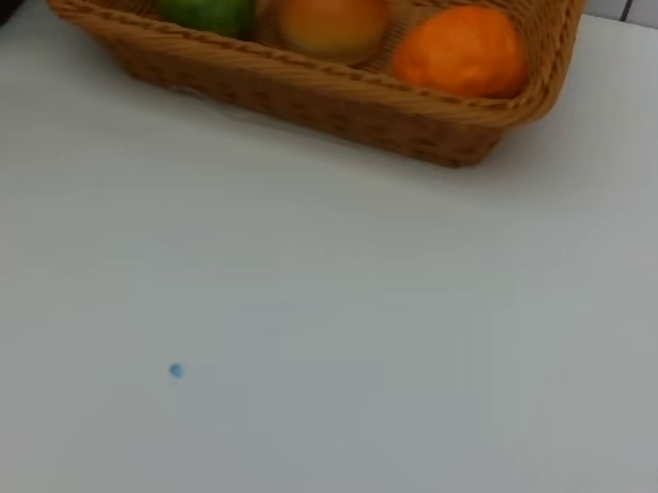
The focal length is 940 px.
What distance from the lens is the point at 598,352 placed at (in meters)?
0.47

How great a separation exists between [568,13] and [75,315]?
0.992 ft

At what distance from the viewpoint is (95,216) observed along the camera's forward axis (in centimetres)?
49.0

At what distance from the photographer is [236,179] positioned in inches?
20.36

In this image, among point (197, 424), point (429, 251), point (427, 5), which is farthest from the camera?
point (427, 5)

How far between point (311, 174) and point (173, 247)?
92 millimetres

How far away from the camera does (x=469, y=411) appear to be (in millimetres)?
437

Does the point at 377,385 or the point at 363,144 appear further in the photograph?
the point at 363,144

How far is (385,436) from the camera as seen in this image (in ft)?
1.39

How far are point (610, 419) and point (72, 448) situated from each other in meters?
0.24

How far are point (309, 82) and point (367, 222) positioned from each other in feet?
0.26

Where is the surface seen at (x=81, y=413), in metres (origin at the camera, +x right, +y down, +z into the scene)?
(-0.109, 0.074, 0.417)

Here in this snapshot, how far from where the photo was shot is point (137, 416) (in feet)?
1.37

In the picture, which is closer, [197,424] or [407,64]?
[197,424]

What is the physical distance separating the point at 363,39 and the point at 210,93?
9.6 centimetres

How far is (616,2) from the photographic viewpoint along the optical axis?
2.044ft

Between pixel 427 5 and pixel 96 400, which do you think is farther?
pixel 427 5

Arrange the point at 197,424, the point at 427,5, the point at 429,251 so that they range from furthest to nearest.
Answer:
the point at 427,5 → the point at 429,251 → the point at 197,424

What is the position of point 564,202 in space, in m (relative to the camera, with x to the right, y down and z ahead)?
(0.129, -0.025, 0.529)

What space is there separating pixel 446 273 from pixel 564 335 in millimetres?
64

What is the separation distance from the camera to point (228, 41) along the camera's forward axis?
50.1cm

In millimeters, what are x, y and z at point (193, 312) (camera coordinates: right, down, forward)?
(-66, 32, 457)

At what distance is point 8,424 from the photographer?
1.347 feet
